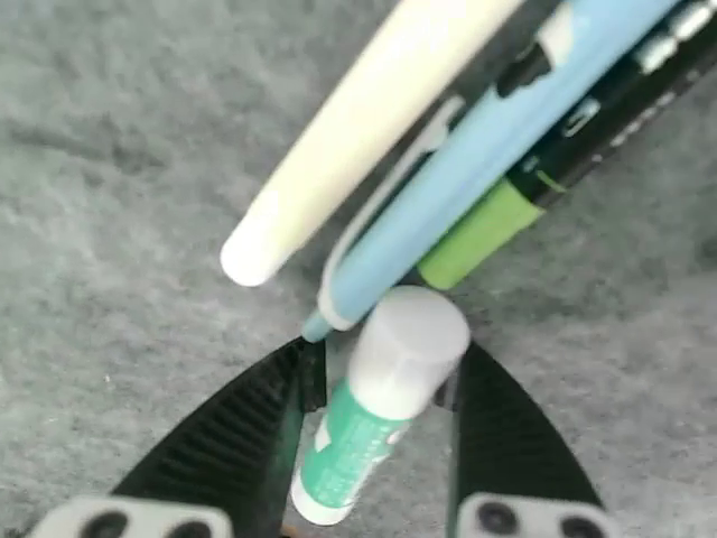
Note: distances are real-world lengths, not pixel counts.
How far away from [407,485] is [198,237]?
11.9 centimetres

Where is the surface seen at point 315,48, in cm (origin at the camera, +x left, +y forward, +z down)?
(0.6, 7.9, -3.3)

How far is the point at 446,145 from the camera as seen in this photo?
0.09 m

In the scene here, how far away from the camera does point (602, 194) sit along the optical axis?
0.310 ft

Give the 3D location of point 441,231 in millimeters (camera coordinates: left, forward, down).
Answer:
(-16, 92, -6)

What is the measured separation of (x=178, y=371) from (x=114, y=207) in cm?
5.5

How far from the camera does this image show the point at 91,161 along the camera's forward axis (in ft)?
0.31

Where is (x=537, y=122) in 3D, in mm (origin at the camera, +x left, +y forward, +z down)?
(-28, 78, -22)

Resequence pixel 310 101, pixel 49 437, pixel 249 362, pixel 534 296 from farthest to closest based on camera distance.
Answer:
pixel 49 437
pixel 249 362
pixel 534 296
pixel 310 101

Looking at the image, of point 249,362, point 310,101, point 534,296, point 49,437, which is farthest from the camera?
point 49,437

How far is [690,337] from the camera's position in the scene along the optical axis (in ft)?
0.38

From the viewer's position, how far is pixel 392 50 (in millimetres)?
73

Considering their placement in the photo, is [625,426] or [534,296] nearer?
[534,296]

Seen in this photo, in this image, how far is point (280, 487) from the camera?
0.323ft

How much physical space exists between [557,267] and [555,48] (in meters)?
0.05

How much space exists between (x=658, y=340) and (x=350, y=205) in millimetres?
78

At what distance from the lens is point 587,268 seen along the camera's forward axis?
106 millimetres

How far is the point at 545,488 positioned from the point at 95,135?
3.83 inches

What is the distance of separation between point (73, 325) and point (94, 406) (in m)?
0.04

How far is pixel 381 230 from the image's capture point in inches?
3.70

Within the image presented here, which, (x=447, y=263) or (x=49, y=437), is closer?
(x=447, y=263)

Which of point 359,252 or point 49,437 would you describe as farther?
point 49,437

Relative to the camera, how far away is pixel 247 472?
88 millimetres
